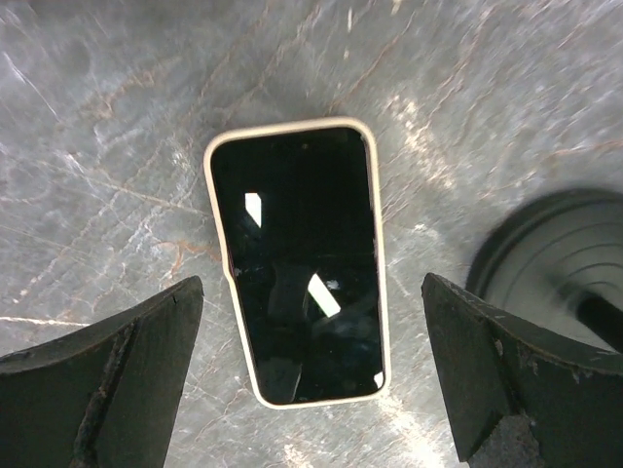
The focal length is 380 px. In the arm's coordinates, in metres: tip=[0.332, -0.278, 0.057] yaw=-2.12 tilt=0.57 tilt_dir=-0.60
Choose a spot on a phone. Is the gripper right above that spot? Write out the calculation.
Phone: at (293, 187)
Going straight down, the gripper lands at: (311, 254)
Error right in the image: about -0.008 m
Error up in the image: about 0.032 m
Image right, in the arm's axes = (cos(yaw), sin(yaw)) = (cos(-2.12), sin(-2.12)) = (-0.522, -0.853)
Image up, in the arm's axes = (-sin(yaw), cos(yaw)) = (0.853, -0.522)
Move = error right * image right + error up * image up = -0.008 * (-0.522, -0.853) + 0.032 * (0.853, -0.522) = (0.031, -0.010) m
Target = tip + move = (0.332, -0.278) + (0.031, -0.010) = (0.363, -0.288) m
Distance to move = sqrt(0.031^2 + (-0.010)^2) = 0.033 m
Lined up (within 0.02 m)? 0.033 >= 0.02, so no
